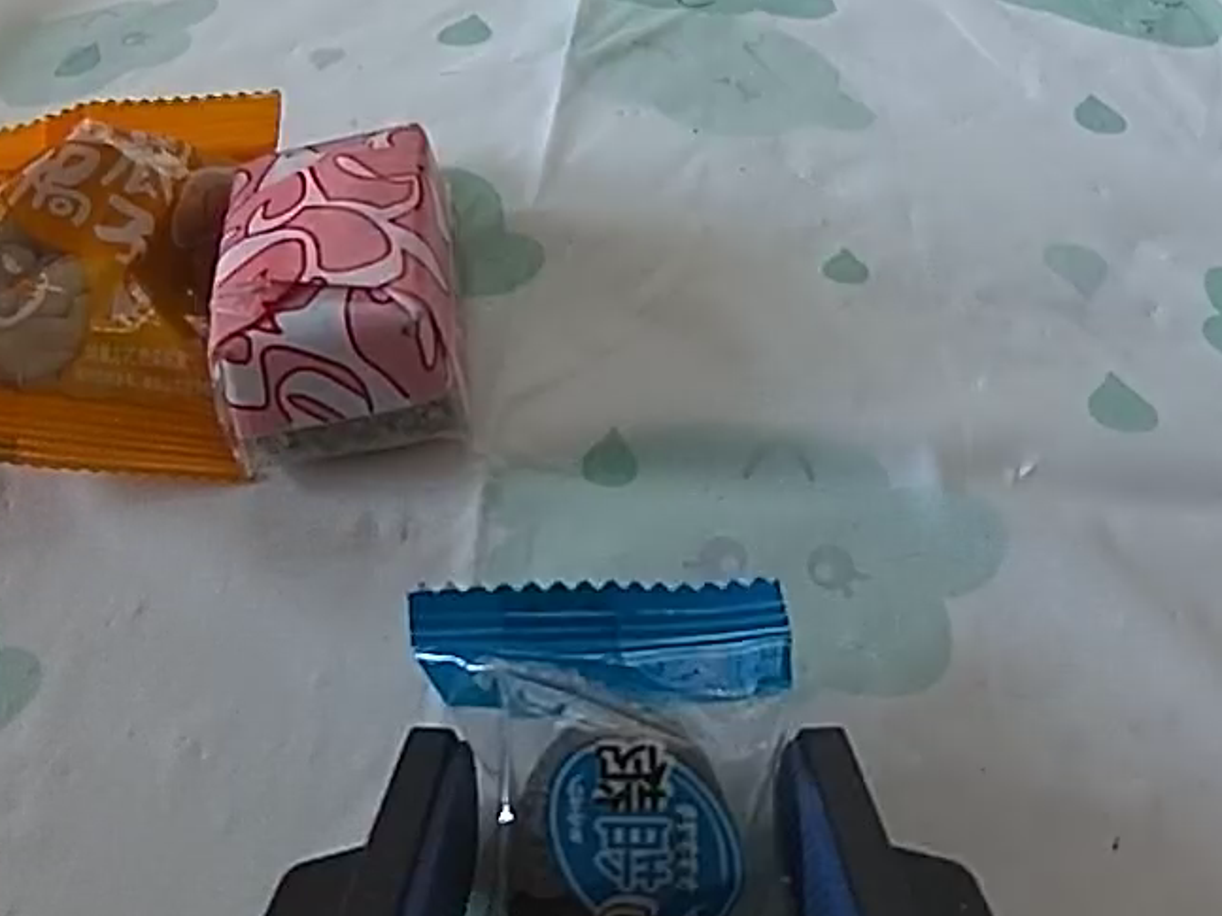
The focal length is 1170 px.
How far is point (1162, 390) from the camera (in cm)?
16.9
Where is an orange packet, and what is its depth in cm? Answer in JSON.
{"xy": [34, 323], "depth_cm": 15.1}
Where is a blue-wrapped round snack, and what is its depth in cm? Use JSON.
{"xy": [620, 852], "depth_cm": 10.4}
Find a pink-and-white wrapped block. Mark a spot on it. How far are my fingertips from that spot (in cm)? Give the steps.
Where the fingertips would meet: at (623, 777), depth ≈ 12.9 cm
Pink-and-white wrapped block: at (346, 323), depth ≈ 14.6 cm
Forward = object depth - fingertip depth = 14.6 - 12.9 = 1.7 cm
Right of the fingertips ≈ -3.5 cm
Down from the fingertips ≈ -5.4 cm
Distance = √(forward² + right² + down²) = √(1.7² + (-3.5)² + (-5.4)²) = 6.7 cm
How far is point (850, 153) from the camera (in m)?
0.21
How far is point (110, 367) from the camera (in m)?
0.15
